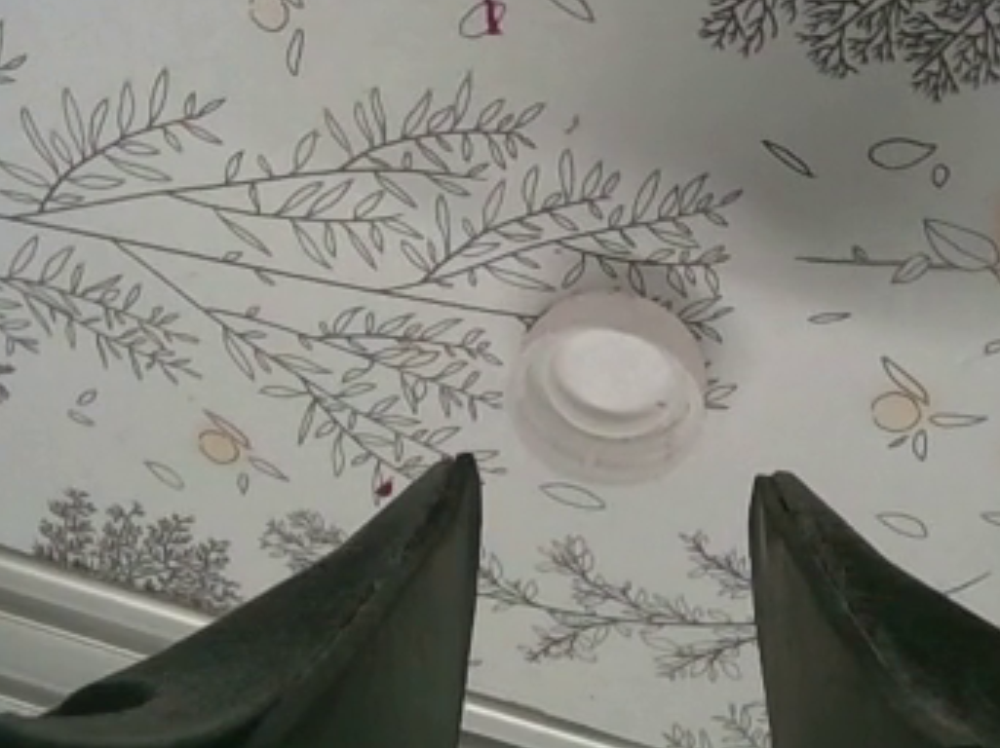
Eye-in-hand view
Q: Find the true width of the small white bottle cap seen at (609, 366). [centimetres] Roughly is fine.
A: 3 centimetres.
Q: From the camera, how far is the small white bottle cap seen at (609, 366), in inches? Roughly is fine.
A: 7 inches.
